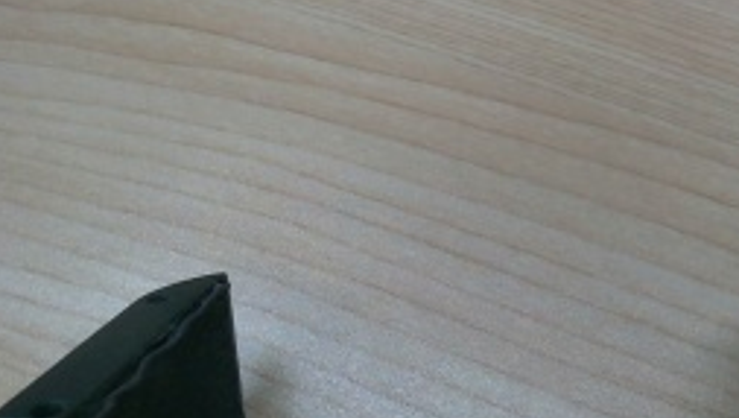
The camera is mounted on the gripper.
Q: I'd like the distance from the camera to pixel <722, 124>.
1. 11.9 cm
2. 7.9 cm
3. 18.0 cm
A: 1
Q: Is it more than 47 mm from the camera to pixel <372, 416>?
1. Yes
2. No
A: 1
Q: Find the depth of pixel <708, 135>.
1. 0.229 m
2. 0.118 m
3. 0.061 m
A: 2
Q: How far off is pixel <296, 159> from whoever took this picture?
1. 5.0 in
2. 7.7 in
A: 1
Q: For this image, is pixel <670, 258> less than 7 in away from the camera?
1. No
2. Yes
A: 2
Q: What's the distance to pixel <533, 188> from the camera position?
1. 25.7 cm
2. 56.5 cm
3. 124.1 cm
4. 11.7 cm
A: 4
